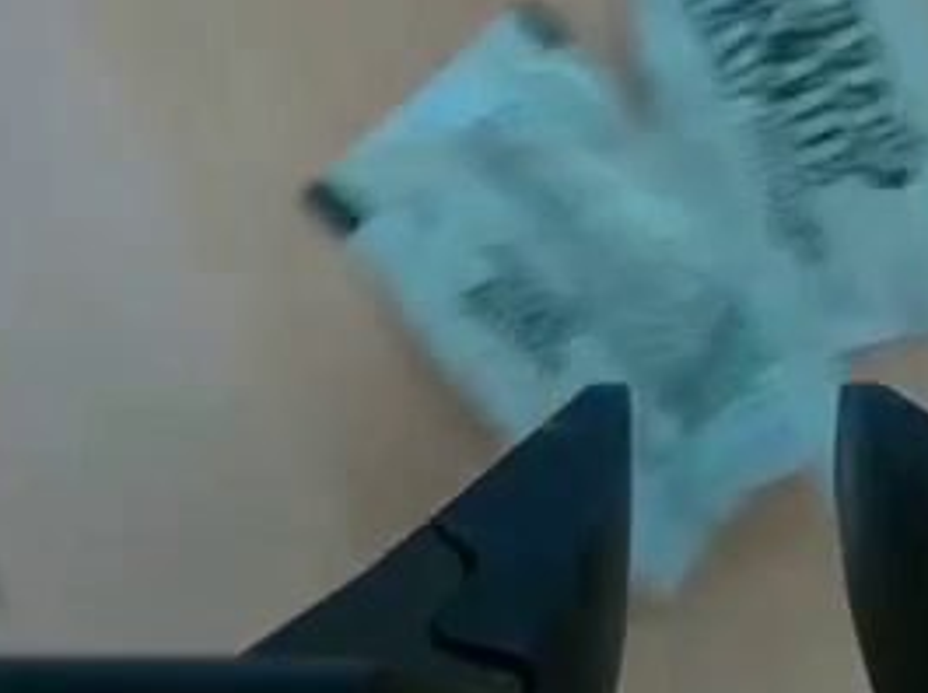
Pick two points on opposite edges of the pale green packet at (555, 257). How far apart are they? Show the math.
Real size ≈ 5.5 cm
Edge pixels: (412, 98), (758, 484)
Apparent size = √((758 - 412)² + (484 - 98)²) = 518 px
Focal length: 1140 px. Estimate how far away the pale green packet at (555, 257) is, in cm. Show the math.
Distance = focal length · real size / apparent size = 1140 · 5.5 / 518 = 12.1 cm
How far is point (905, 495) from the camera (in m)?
0.089
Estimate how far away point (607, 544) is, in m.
0.075
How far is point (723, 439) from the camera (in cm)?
12.0
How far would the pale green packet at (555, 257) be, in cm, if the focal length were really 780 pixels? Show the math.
Distance = focal length · real size / apparent size = 780 · 5.5 / 518 = 8.3 cm
